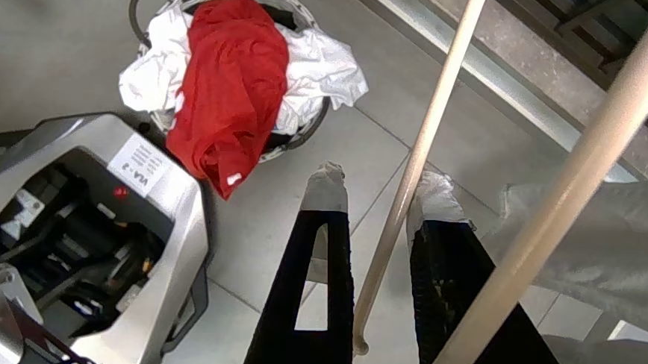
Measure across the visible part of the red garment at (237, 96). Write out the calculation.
Actual span ≈ 19.4 cm
Opposite edges: (182, 86), (279, 105)
Span in pixels = sqrt((279 - 182)^2 + (105 - 86)^2) = 99 px
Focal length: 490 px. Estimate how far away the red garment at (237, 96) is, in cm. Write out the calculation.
Depth = focal length * actual span / span in pixels = 490 * 19.4 / 99 = 96.0 cm
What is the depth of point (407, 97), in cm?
139.2
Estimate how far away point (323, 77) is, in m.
0.986
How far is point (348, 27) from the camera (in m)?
1.358
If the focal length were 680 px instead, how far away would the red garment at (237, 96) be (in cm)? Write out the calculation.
Depth = focal length * actual span / span in pixels = 680 * 19.4 / 99 = 133.3 cm
